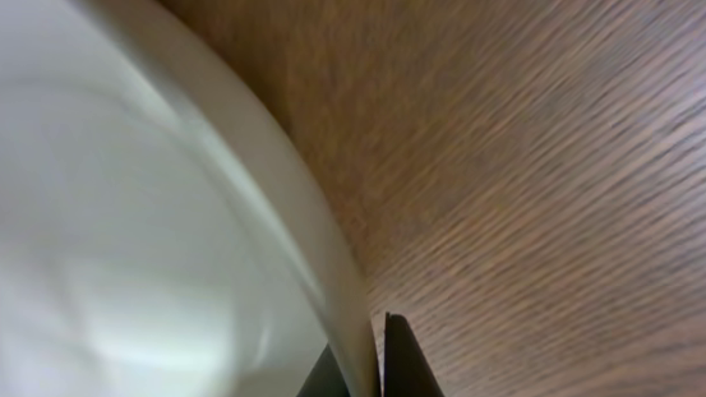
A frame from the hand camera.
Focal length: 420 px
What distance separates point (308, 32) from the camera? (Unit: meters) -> approximately 0.094 meters
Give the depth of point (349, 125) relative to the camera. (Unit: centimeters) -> approximately 10.1 centimeters
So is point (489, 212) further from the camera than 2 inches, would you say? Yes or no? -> yes
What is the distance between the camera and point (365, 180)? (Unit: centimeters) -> approximately 10.7 centimeters
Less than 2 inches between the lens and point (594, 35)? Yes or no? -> no
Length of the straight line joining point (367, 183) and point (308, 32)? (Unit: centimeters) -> approximately 3.9 centimeters
